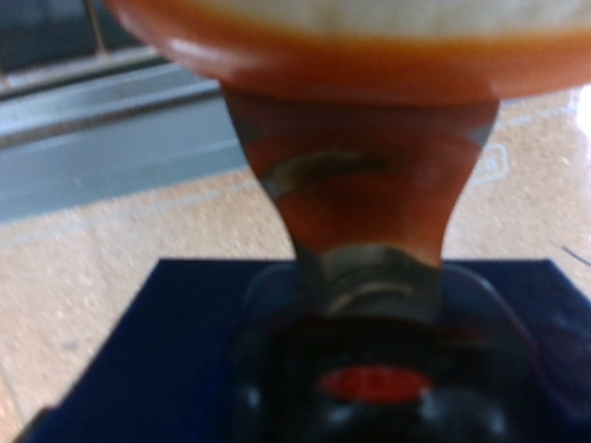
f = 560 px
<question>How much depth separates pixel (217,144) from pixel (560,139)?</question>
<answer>7.5 centimetres</answer>
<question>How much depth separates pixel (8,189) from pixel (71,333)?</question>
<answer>7.9 centimetres</answer>
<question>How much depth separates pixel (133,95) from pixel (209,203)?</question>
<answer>9.1 centimetres</answer>
